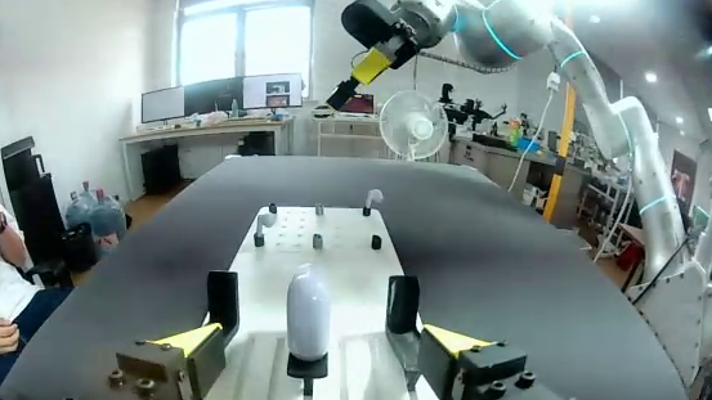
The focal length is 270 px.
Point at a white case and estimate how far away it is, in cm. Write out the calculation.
Pixel: (309, 308)
Endpoints: (286, 313), (330, 313)
Apparent size = 330 - 286 = 44 px
Real size ≈ 2.1 cm
Distance from the camera = focal length × real size / apparent size = 270 × 2.1 / 44 = 12.9 cm
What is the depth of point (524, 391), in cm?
4.9
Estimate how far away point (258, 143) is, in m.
2.205
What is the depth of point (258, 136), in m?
2.188
